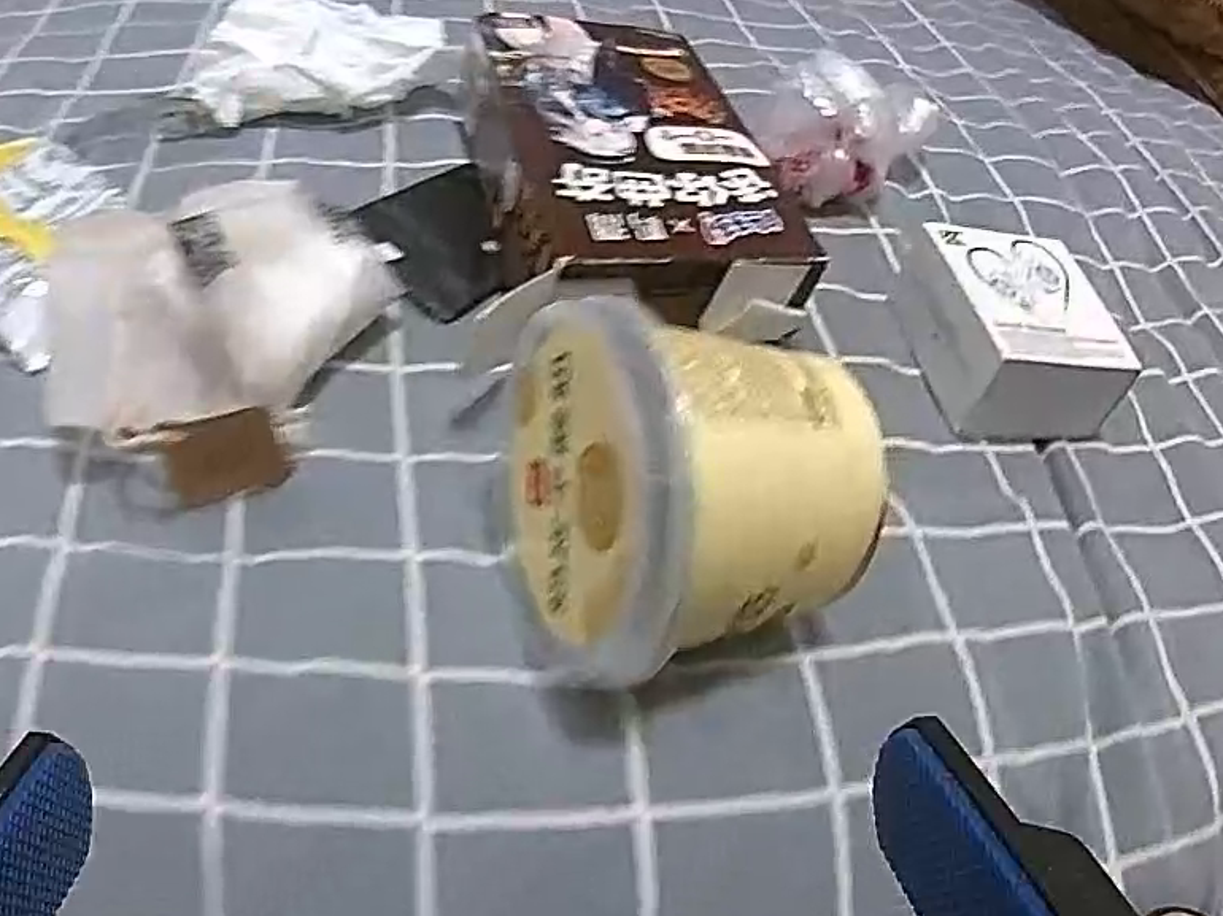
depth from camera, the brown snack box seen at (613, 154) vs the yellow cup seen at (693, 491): farther
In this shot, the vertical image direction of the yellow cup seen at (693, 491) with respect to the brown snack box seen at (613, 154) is down.
